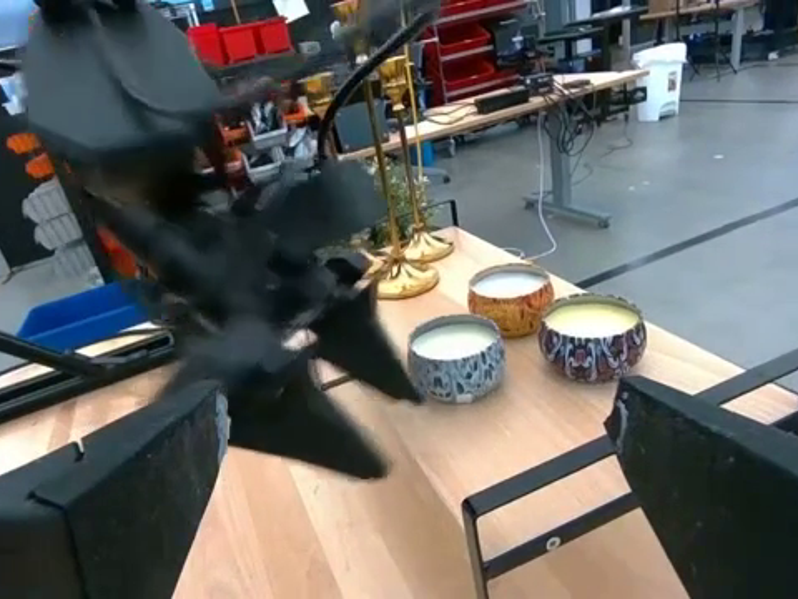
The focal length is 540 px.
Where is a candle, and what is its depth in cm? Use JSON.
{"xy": [458, 340], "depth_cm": 34.0}
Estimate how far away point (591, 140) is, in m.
4.73
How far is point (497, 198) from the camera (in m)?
3.89
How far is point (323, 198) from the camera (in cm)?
24.9
